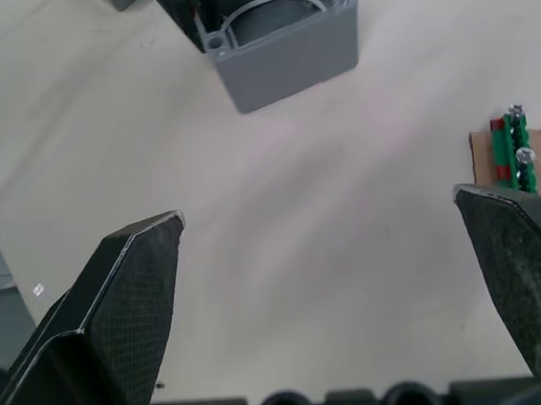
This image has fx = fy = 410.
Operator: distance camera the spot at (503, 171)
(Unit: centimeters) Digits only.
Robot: 16.1
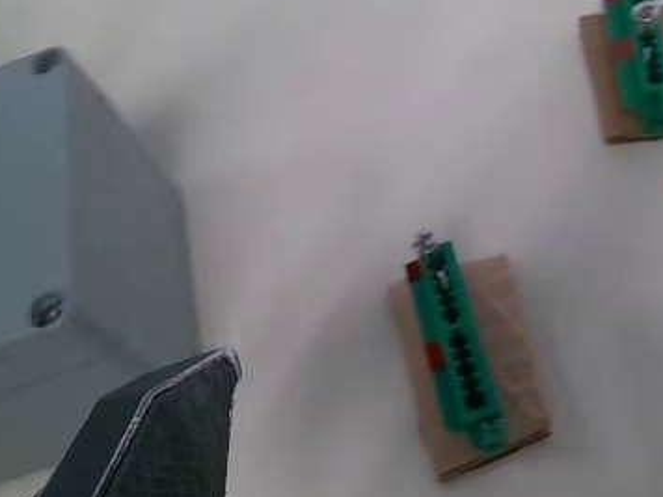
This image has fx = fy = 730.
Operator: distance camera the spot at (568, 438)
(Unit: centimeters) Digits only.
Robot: 14.5
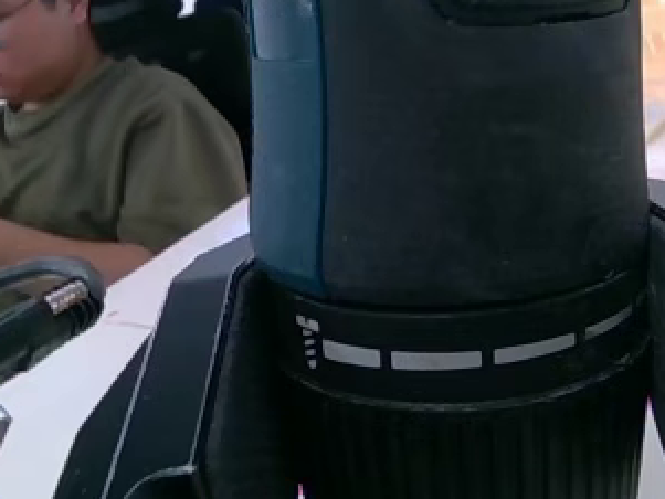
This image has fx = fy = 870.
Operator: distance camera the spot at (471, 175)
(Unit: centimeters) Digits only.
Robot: 7.0
